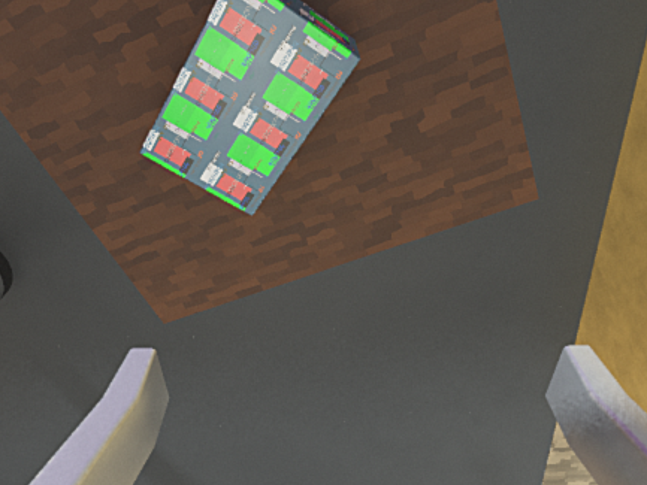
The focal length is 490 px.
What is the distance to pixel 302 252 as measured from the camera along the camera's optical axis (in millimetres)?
484

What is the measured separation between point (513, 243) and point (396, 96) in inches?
7.59

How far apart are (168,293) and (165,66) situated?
236mm

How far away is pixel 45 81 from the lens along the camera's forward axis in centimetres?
39.1

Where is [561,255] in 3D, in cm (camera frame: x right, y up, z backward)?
(23.5, -1.3, -48.7)

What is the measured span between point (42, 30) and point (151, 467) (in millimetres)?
569

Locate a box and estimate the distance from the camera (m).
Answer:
(250,90), 0.327 m

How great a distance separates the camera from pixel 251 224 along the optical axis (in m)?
0.466

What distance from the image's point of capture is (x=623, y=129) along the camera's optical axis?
1.365ft

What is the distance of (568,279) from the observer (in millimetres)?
503

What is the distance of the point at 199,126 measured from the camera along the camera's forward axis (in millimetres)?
340

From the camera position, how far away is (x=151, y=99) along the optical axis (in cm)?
39.9

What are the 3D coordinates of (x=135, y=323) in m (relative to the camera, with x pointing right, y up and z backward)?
(-0.208, -0.088, -0.535)

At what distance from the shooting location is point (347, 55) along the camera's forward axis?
1.033 ft
